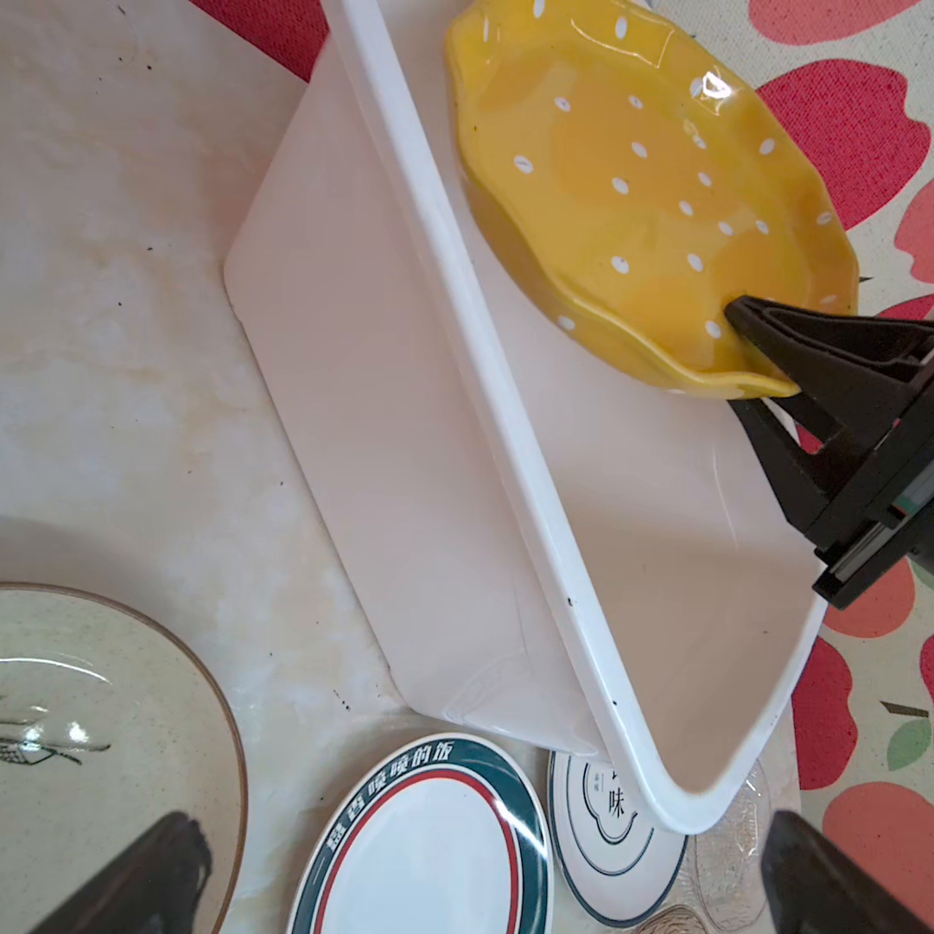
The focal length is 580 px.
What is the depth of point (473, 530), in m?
0.228
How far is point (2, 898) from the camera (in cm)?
21.4
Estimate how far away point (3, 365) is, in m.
0.245
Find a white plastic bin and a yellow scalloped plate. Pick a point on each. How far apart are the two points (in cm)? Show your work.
White plastic bin: at (582, 570), depth ~ 19.3 cm
Yellow scalloped plate: at (651, 203), depth ~ 24.1 cm
Offset in the image plane ~ 14.3 cm
Depth offset = 24.1 - 19.3 = 4.8 cm
Straight-line distance = sqrt(offset in the image plane**2 + depth offset**2) = sqrt(14.3**2 + 4.8**2) = 15.1 cm
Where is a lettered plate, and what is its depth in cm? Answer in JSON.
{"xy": [617, 854], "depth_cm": 44.0}
